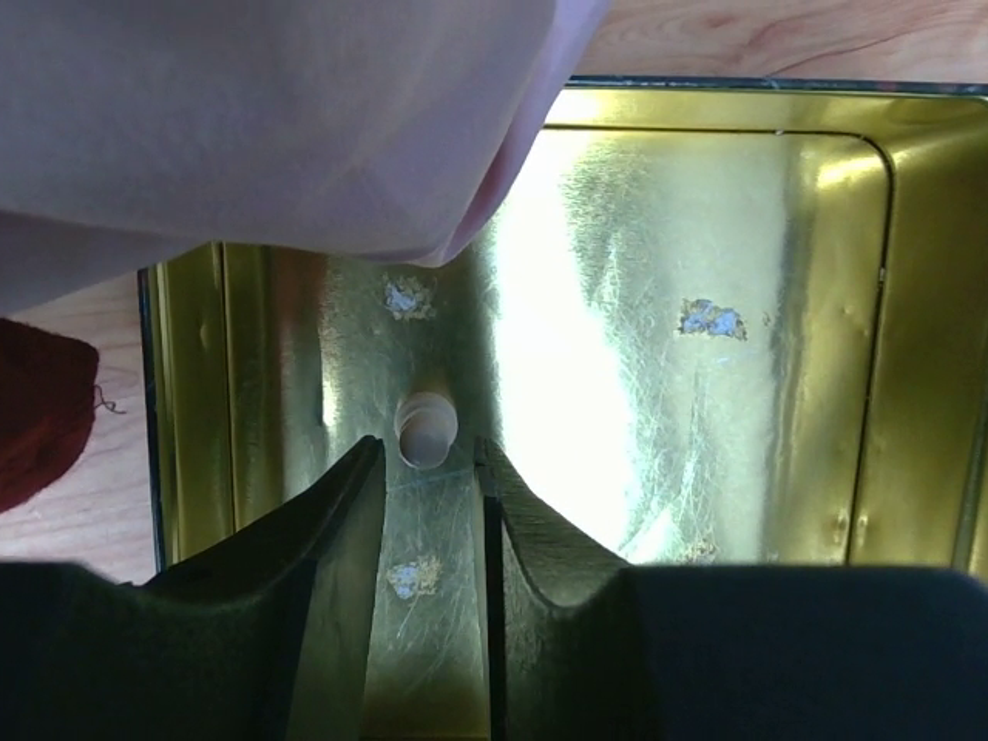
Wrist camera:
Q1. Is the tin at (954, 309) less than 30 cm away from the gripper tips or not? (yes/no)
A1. yes

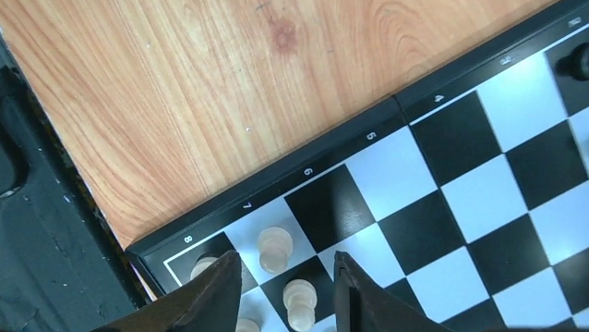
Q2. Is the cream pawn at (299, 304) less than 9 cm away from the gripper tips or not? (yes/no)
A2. yes

